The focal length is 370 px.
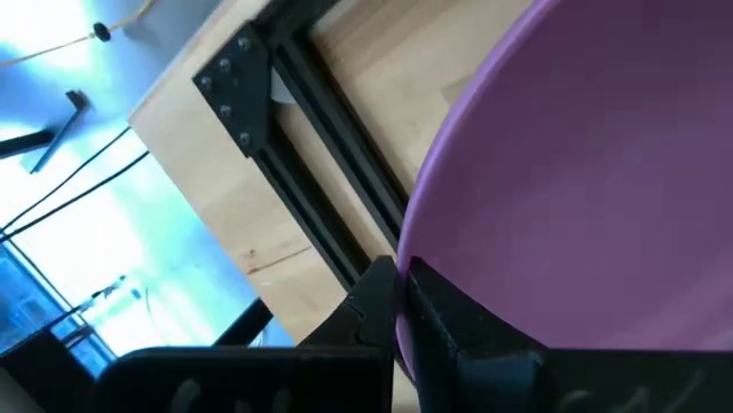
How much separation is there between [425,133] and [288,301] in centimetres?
20.1

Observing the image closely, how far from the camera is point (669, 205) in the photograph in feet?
0.399

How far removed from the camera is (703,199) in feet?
0.393

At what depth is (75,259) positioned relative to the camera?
7.455 ft

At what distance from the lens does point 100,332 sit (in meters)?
2.601

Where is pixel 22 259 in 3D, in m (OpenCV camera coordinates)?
(-2.317, 0.331, 2.451)

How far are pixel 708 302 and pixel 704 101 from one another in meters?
0.082

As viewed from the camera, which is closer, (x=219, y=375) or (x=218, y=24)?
(x=219, y=375)

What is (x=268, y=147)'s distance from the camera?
0.790 ft

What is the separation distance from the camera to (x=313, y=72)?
0.683 ft

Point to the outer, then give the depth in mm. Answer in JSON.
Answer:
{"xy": [596, 184], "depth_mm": 116}

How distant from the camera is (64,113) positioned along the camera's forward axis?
166.0cm

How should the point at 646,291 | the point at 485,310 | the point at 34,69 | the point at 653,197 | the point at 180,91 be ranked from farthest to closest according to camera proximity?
the point at 34,69, the point at 180,91, the point at 646,291, the point at 653,197, the point at 485,310

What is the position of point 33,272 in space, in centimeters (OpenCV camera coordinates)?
(-226.3, 41.9, 247.5)

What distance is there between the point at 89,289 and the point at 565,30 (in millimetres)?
3002

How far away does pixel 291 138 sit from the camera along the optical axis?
25.0 centimetres

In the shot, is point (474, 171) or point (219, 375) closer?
point (219, 375)

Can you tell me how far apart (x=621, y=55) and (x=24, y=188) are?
9.359 ft
